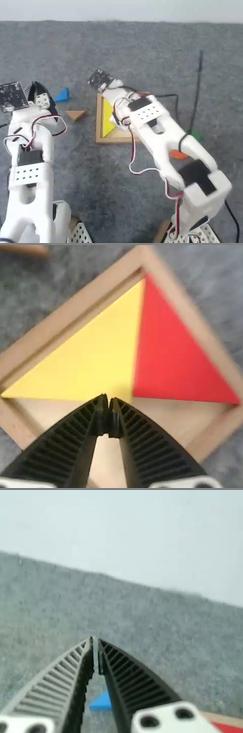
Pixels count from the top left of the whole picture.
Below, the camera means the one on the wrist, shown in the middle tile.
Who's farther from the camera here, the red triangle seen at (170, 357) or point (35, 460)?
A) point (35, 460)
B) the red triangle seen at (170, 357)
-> B
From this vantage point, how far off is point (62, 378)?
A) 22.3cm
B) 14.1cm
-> B
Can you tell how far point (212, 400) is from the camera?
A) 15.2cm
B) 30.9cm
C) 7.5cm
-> A
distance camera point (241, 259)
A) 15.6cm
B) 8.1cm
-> A
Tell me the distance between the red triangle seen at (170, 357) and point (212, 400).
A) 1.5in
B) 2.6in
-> A
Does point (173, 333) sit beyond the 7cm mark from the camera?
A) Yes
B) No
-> A
